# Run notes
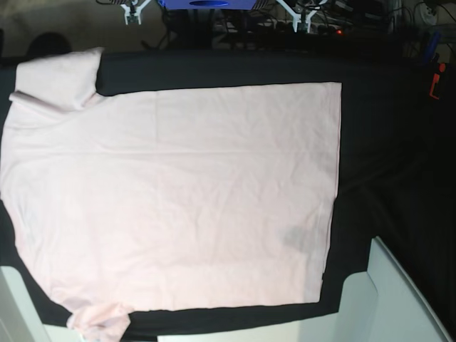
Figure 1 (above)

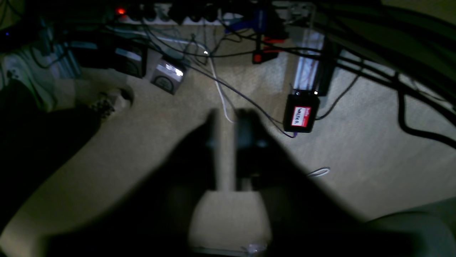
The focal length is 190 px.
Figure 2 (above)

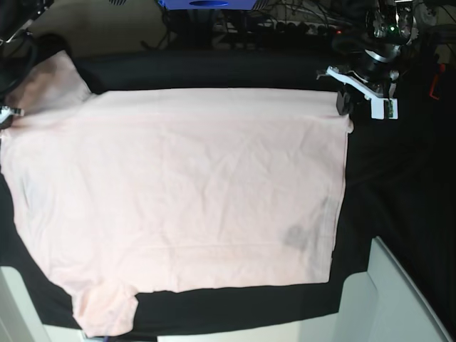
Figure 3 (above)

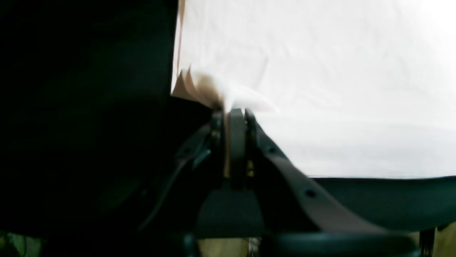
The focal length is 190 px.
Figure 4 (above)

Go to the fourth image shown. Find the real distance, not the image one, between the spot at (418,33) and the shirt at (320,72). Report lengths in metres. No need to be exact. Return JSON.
{"value_m": 0.15}
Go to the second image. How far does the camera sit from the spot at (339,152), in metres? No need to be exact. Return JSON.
{"value_m": 0.83}
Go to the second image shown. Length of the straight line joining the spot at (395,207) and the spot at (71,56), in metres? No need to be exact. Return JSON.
{"value_m": 1.54}
